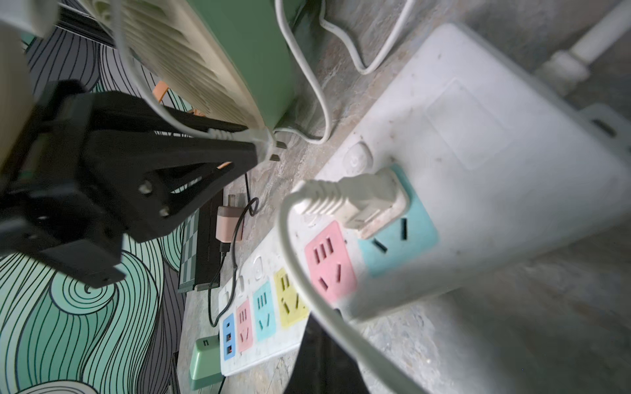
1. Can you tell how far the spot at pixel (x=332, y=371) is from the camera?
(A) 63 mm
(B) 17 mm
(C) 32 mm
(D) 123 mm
(A) 63 mm
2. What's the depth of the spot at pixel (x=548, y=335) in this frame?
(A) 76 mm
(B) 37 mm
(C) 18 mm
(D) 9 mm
(A) 76 mm
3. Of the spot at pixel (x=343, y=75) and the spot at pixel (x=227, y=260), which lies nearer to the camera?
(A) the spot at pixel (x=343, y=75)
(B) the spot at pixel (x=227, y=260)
(A) the spot at pixel (x=343, y=75)
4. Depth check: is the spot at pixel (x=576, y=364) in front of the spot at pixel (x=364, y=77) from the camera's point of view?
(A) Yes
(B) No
(A) Yes
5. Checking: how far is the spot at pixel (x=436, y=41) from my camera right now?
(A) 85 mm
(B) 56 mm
(A) 85 mm
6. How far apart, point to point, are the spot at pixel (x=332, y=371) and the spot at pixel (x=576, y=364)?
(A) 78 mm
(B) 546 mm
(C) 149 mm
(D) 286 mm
(A) 78 mm
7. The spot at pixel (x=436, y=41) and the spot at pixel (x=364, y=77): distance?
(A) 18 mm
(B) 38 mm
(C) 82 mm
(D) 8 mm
(C) 82 mm
